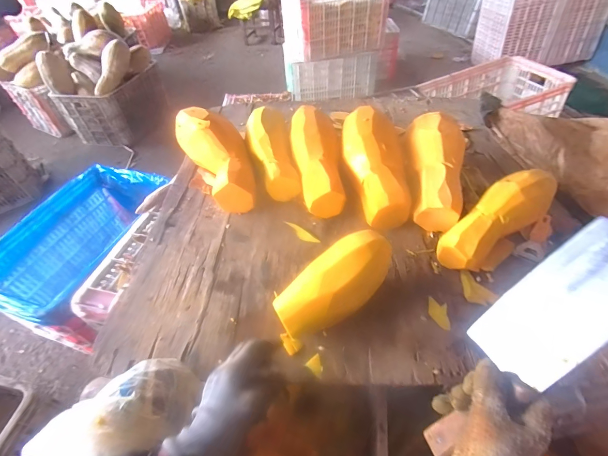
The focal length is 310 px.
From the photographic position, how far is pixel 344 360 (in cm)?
53.5

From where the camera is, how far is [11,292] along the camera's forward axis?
0.91 metres

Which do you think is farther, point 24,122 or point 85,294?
point 24,122

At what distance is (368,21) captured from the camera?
5.334 ft

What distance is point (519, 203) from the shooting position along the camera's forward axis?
0.62m

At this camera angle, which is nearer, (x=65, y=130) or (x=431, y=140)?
(x=431, y=140)

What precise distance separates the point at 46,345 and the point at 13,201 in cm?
87.8

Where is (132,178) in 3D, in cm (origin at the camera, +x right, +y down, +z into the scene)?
(-59.4, -17.3, 106.9)

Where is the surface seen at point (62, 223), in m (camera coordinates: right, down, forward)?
(-0.798, -0.015, 1.023)

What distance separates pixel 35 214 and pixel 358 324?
1027 mm

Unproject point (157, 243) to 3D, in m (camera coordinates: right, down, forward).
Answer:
(-0.354, 0.037, 0.747)

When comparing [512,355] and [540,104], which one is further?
[540,104]

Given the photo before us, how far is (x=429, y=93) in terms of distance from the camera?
52.82 inches

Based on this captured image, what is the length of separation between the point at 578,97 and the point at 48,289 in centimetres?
287.0

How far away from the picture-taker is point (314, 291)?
52.0cm

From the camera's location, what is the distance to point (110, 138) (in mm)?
1737

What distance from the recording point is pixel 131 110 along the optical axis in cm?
167.2

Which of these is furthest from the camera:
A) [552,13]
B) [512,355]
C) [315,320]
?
[552,13]

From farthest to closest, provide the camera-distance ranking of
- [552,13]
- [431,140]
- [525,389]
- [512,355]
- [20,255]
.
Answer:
[552,13] → [20,255] → [431,140] → [512,355] → [525,389]

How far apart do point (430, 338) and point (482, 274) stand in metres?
0.19

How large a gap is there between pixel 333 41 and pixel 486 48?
1.09m

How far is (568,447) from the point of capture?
72.6cm

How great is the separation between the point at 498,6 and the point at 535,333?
2.29 m
